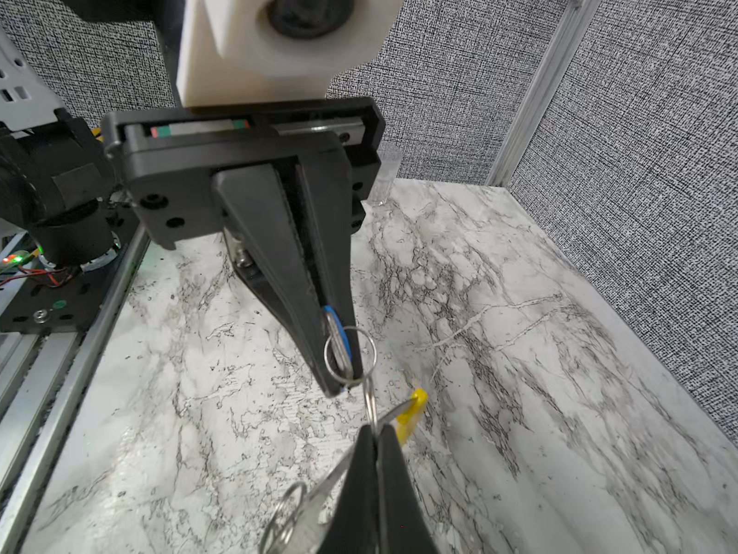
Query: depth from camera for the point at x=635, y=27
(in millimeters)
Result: Maybe 499 millimeters.
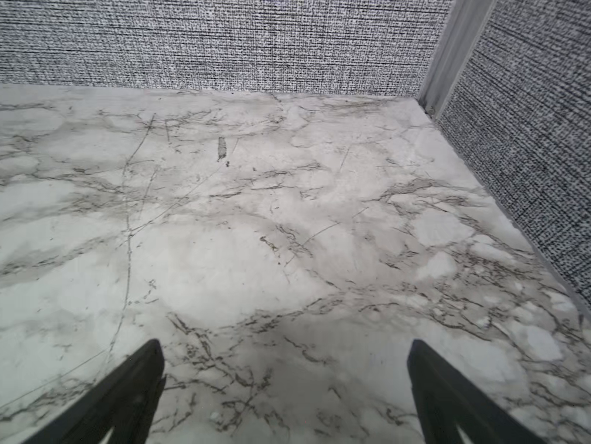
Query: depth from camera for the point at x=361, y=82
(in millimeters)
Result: Maybe 421 millimeters.
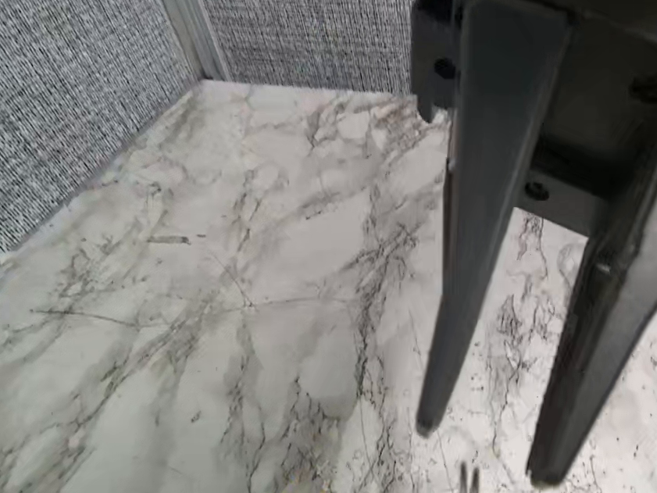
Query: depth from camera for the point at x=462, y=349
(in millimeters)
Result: Maybe 95 millimeters.
